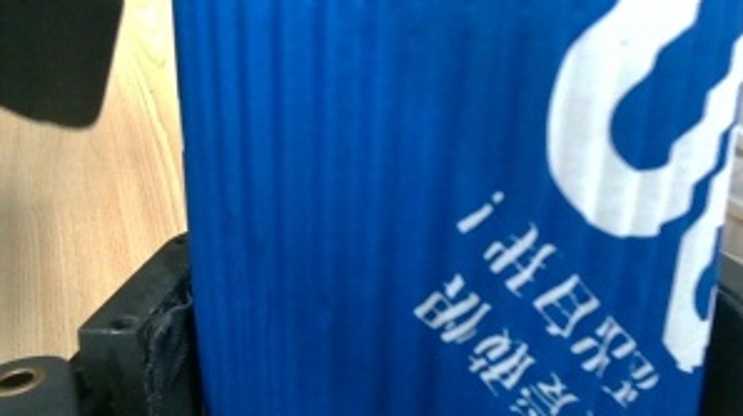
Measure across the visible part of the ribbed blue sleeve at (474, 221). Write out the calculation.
Actual size: about 5.6 cm
Opposite edges: (190, 221), (721, 221)
Apparent size = 721 - 190 = 531 px
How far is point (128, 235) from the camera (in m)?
0.241
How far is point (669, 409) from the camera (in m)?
0.058
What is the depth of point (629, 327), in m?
0.052
